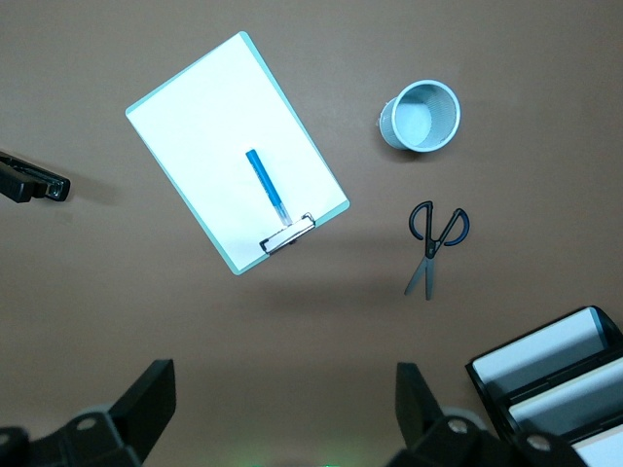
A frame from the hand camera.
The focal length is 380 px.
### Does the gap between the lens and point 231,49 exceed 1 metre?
No.

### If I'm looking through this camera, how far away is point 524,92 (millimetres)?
573 millimetres.

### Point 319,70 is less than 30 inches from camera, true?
Yes.

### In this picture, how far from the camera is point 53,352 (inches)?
25.3 inches.

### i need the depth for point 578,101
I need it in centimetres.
57.5 centimetres.

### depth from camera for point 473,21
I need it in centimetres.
55.5 centimetres.

